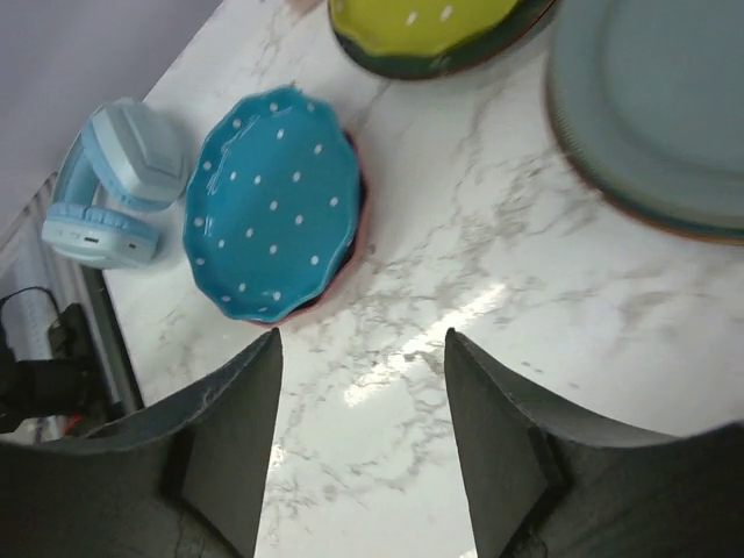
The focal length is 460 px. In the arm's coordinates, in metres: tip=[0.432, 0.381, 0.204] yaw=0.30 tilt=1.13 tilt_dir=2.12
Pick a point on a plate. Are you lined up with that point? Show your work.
Plate: pixel (272, 197)
Spot straight below the gripper: (493, 358)
Offset right in the image ≈ -0.173 m
Offset up in the image ≈ 0.141 m
Image right, in the arm's axes = (cos(yaw), sin(yaw)) = (cos(0.30), sin(0.30)) = (0.955, 0.296)
Image up, in the arm's axes = (-sin(yaw), cos(yaw)) = (-0.296, 0.955)
Move = offset right × image right + offset up × image up = -0.173 × (0.955, 0.296) + 0.141 × (-0.296, 0.955) = (-0.207, 0.083) m
Goal = tip + move = (0.432, 0.381) + (-0.207, 0.083) = (0.225, 0.464) m
Distance to move = √((-0.207)² + 0.083²) = 0.223 m
Lined up (within 0.02 m)? 0.223 ≥ 0.02, so no
